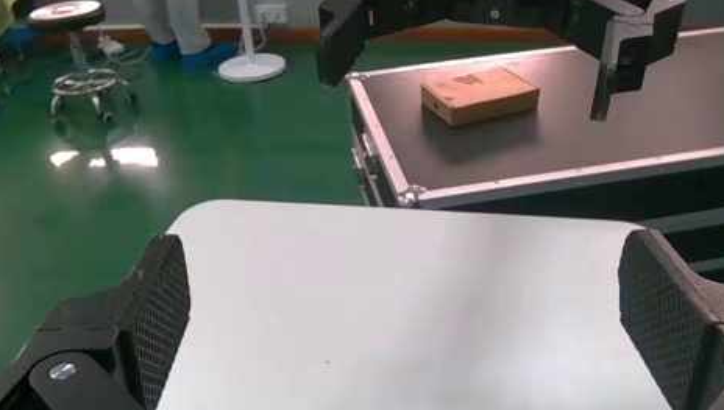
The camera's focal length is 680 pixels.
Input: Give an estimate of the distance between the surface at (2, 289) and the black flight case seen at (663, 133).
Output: 6.1 ft
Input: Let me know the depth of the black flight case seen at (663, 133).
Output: 5.0 ft
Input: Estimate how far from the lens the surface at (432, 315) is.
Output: 2.2 ft
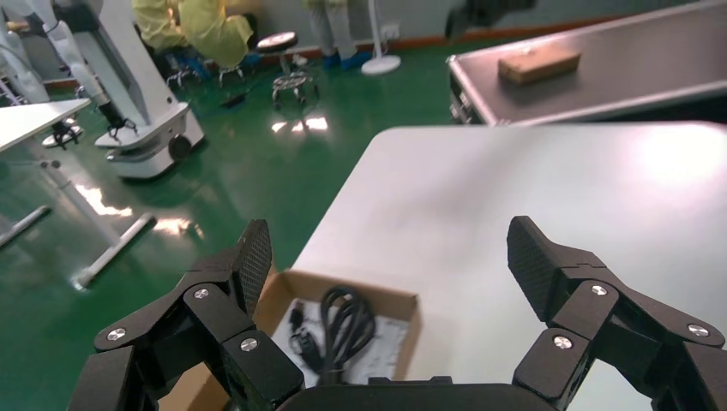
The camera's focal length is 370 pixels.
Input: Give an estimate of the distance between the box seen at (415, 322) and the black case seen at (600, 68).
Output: 4.6 ft
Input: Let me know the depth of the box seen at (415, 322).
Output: 1.3 ft
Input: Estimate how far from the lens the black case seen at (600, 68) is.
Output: 4.4 ft
